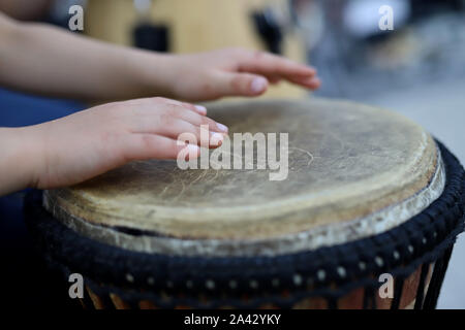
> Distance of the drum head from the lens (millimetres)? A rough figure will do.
455mm
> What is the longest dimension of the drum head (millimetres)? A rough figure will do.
275mm
